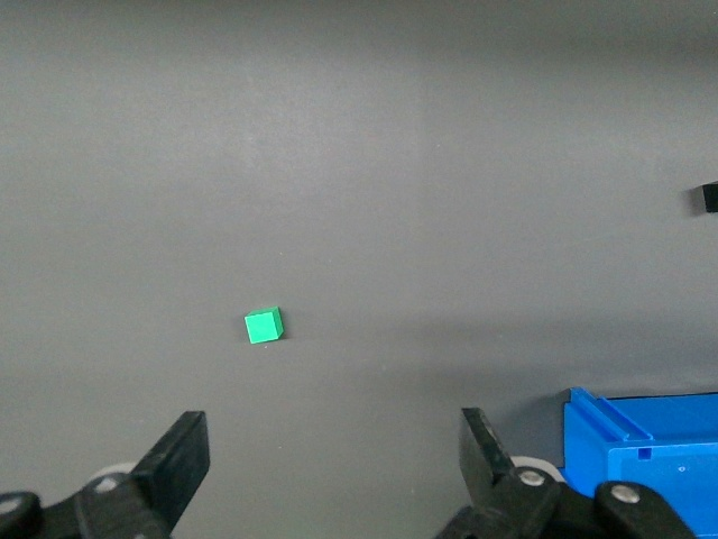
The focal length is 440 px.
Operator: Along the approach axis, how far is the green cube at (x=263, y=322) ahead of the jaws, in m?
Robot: 0.371
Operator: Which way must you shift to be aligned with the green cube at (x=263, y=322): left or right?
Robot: left
